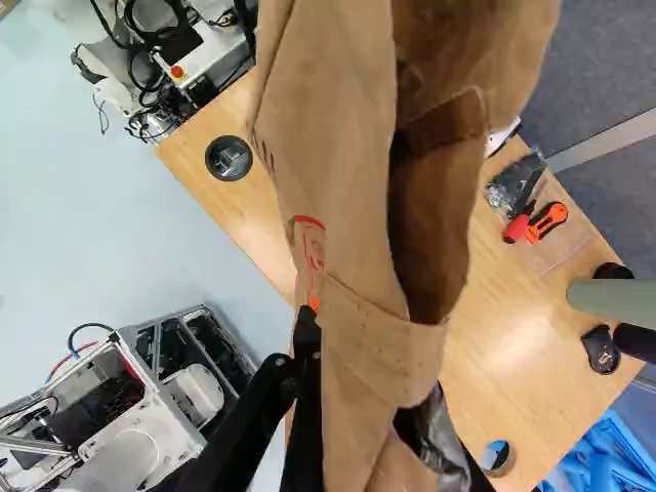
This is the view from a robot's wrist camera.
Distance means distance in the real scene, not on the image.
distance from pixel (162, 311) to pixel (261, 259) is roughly 98 centimeters
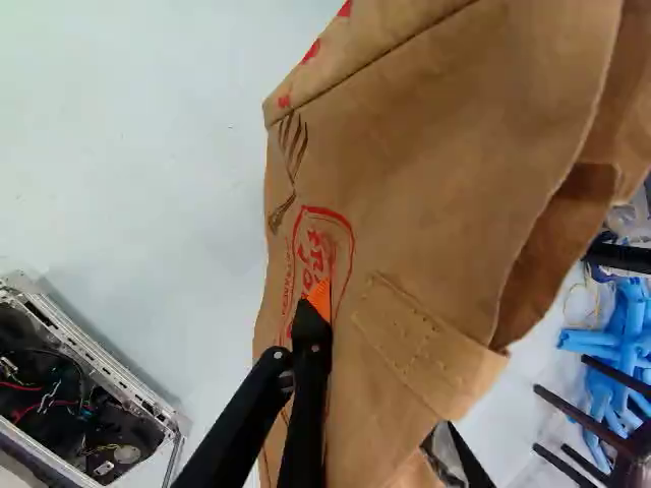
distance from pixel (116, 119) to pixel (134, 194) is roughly 17 centimeters
